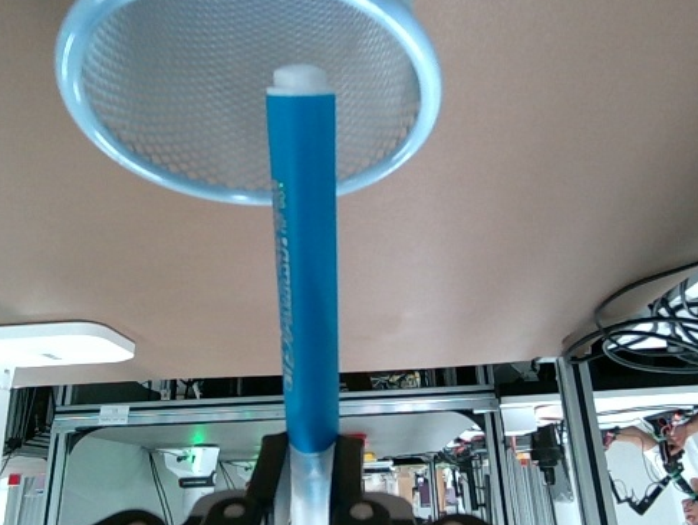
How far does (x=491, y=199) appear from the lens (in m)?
0.39

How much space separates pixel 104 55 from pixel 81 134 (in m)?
0.17

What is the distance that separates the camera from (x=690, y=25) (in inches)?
9.66

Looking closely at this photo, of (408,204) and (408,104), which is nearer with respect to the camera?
(408,104)

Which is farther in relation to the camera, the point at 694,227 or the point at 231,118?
the point at 694,227

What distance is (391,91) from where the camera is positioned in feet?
0.53

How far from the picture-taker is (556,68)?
26.7 centimetres

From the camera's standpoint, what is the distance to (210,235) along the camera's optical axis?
1.350 feet

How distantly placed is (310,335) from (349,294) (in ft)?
1.38

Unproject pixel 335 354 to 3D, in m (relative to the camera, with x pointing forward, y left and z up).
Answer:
(0.137, 0.003, -0.023)

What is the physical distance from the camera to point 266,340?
2.262 feet

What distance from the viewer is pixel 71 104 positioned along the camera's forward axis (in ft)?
0.42

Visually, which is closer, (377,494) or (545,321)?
(377,494)

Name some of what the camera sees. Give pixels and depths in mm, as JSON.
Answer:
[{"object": "blue cup", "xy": [249, 58], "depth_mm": 187}, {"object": "blue marker", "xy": [303, 281], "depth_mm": 125}]

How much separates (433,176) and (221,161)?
201 millimetres

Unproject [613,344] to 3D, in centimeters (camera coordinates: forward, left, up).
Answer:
(82.4, -39.7, -12.3)

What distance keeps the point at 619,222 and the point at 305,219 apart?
1.276 ft

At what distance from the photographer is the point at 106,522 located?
11.1cm
